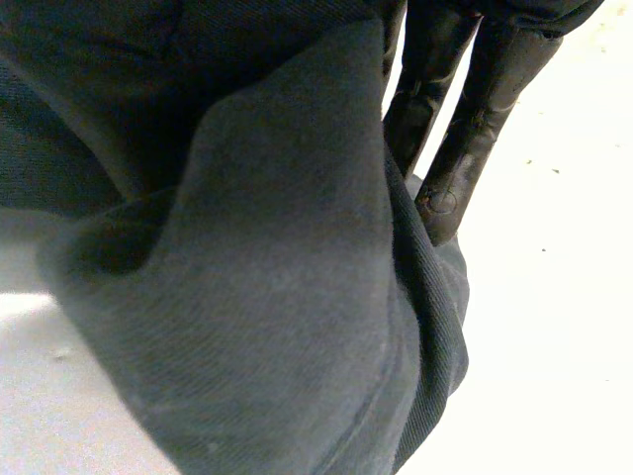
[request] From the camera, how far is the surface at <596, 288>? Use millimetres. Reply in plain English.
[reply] I'd say 549 mm.
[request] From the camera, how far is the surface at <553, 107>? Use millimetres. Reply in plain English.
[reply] I'd say 575 mm.
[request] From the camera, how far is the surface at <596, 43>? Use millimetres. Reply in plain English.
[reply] I'd say 546 mm.
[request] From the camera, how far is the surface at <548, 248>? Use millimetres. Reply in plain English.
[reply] I'd say 580 mm.
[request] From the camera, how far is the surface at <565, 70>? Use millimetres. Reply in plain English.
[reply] I'd say 566 mm.
